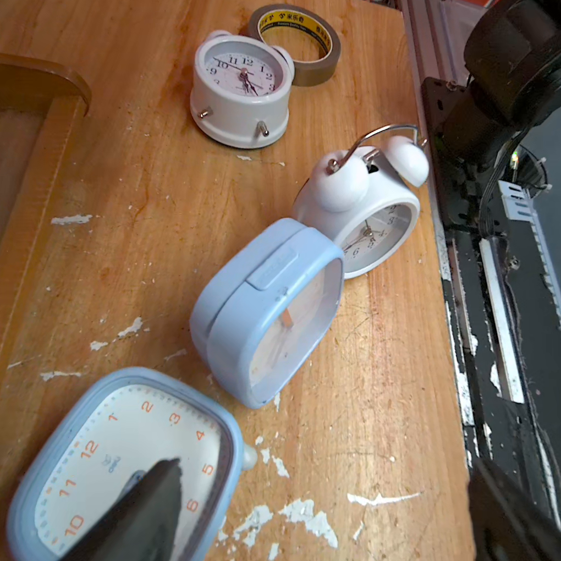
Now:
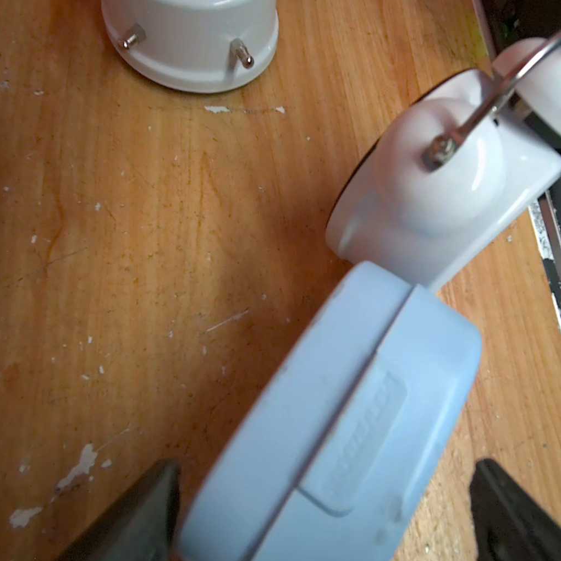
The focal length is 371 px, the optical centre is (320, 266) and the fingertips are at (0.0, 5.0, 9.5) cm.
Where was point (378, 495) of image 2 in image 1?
[278, 286]
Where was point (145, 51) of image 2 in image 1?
[210, 121]
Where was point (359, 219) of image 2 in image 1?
[304, 207]
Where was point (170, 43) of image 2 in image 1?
[224, 118]
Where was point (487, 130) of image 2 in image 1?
[359, 164]
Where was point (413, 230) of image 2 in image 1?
[323, 208]
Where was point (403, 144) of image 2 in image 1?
[320, 164]
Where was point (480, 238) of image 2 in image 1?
[357, 217]
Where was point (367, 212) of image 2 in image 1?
[307, 202]
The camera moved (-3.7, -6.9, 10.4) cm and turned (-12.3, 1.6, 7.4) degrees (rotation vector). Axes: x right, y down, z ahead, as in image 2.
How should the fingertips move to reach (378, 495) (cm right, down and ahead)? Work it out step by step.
In image 1: (278, 286)
Lens distortion: small
With the camera's turn undone = (278, 286) rotated by (12.3, -1.6, -7.4) degrees = (265, 212)
Shift in y = 212 − 495 = -283 px
Pixels from centre = 212 − 266 = -54 px
Depth = (focal length × move down − pixels from centre × move ahead) / shift = (371 × (-6.9) − (-54) × 10.4) / (-283) = (-2559.9 − (-561.6)) / (-283) = -1998.3 / (-283) = 7.1 cm
Right of the camera ≈ 1.1 cm
Down from the camera ≈ 4.1 cm
Offset = (right, down, depth) − fingertips = (1.1, 4.1, 7.1) − (0.0, 5.0, 9.5) = (1.1, -0.9, -2.4) cm
Between the fingers? no
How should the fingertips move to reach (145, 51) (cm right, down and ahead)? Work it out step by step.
In image 1: (210, 121)
Lens distortion: small, but non-square pixels can throw off triangulation
Estimated depth ≈ 17.4 cm
Right of the camera ≈ -8.2 cm
Down from the camera ≈ -9.5 cm
Offset = (right, down, depth) − fingertips = (-8.2, -9.5, 17.4) − (0.0, 5.0, 9.5) = (-8.2, -14.5, 7.9) cm
Between the fingers? no
